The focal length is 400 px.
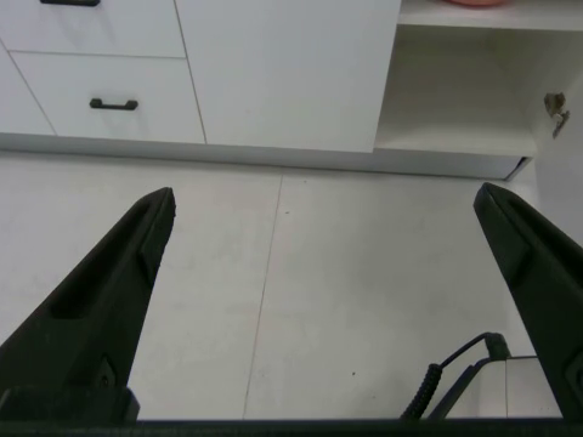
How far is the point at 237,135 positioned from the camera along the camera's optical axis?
86.1 centimetres

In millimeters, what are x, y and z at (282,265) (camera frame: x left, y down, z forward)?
(17, 94, 796)

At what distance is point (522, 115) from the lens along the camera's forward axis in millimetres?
889

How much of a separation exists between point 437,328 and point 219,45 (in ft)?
2.103

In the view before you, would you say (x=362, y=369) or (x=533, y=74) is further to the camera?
(x=533, y=74)

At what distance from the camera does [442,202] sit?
2.945ft

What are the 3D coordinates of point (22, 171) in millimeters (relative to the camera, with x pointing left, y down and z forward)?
(658, -114, 982)

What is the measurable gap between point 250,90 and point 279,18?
15.1 centimetres

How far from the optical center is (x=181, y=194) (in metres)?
0.918

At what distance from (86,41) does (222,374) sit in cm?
64.3

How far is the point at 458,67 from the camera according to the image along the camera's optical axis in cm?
102.5

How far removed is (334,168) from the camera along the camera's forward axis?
966 mm

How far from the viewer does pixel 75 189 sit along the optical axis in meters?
0.939

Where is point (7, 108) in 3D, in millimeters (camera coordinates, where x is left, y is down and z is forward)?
(617, -239, 874)

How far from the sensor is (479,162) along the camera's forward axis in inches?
35.23

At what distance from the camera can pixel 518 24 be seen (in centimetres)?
64.4

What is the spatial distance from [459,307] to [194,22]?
696 mm

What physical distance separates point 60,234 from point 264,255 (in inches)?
17.38

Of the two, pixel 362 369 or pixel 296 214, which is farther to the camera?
pixel 296 214

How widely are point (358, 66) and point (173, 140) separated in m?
0.436

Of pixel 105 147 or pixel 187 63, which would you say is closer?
pixel 187 63
